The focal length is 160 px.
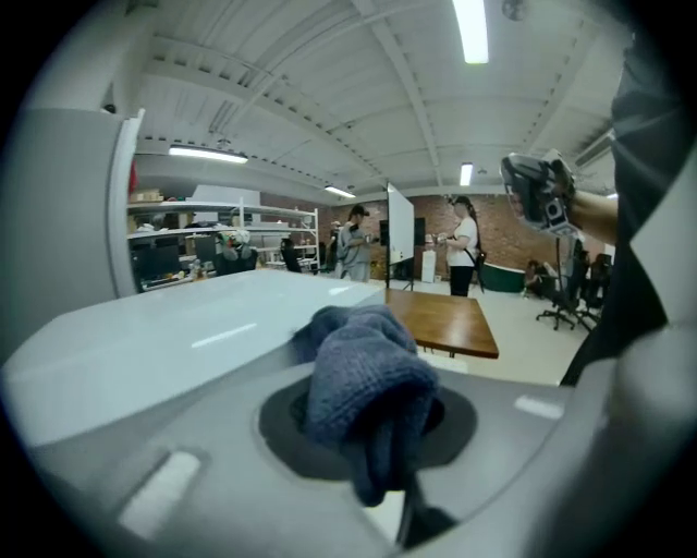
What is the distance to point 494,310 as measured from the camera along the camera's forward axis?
6.946 feet

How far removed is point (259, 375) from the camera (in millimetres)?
72

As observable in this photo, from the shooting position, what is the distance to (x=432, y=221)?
156.32 inches

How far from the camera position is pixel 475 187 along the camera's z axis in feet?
10.684

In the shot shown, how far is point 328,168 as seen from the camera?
3.297 meters

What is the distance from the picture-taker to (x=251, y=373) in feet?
0.223

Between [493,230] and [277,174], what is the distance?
5108 millimetres

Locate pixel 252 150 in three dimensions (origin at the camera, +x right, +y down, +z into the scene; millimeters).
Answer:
(-1839, -2265, 2201)

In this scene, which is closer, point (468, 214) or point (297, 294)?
point (297, 294)

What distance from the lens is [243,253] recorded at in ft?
4.661

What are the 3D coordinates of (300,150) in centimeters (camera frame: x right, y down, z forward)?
(-100.8, -232.2, 247.5)

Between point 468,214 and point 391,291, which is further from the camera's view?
point 468,214

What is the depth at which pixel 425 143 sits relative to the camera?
2209mm

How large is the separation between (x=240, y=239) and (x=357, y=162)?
8.745 feet

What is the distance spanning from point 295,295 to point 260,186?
12.939ft

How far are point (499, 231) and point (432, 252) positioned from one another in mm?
1753

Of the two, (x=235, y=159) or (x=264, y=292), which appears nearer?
(x=264, y=292)
